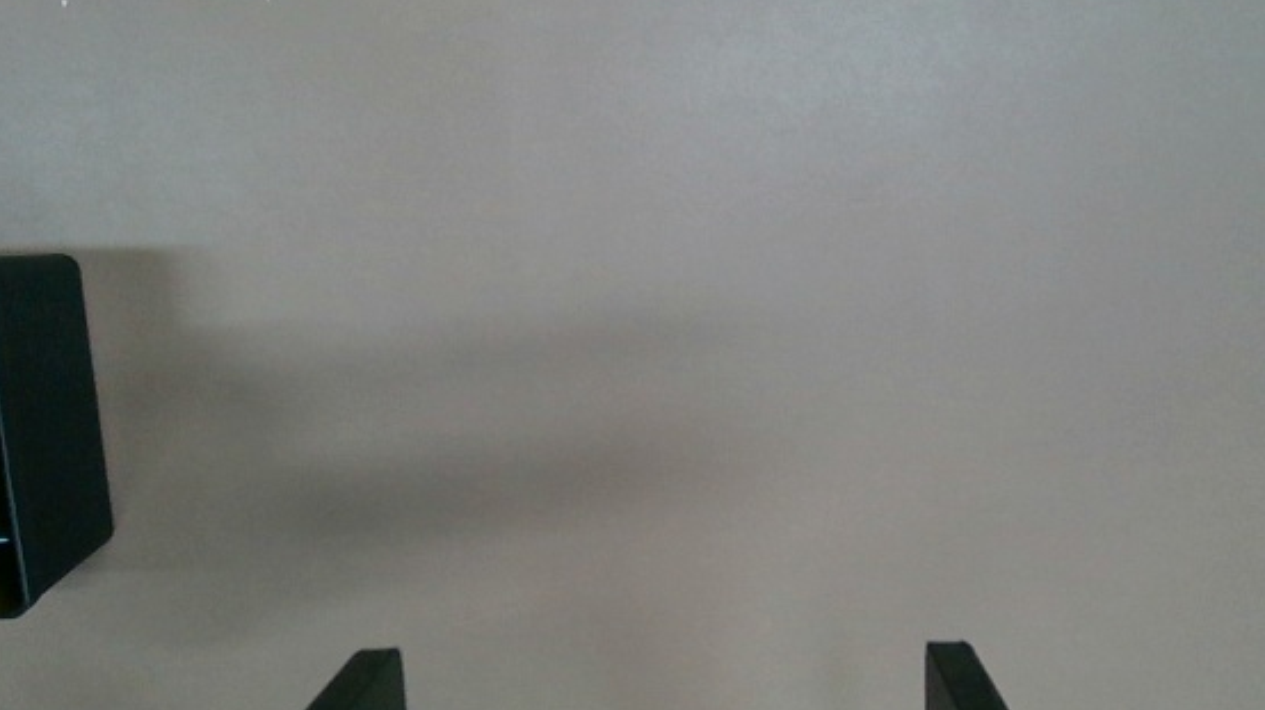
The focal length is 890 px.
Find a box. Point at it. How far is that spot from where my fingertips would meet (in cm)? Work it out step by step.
Where the fingertips would meet: at (666, 660), depth ≈ 16.4 cm
Box: at (39, 428), depth ≈ 57.8 cm
Ahead = object depth - fingertip depth = 57.8 - 16.4 = 41.4 cm
Right of the fingertips ≈ -44.2 cm
Down from the fingertips ≈ -0.1 cm
Total distance = sqrt(ahead^2 + right^2 + down^2) = sqrt(41.4^2 + (-44.2)^2 + (-0.1)^2) = 60.6 cm
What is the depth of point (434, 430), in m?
0.669
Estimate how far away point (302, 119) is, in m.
0.624
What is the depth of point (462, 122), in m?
0.627
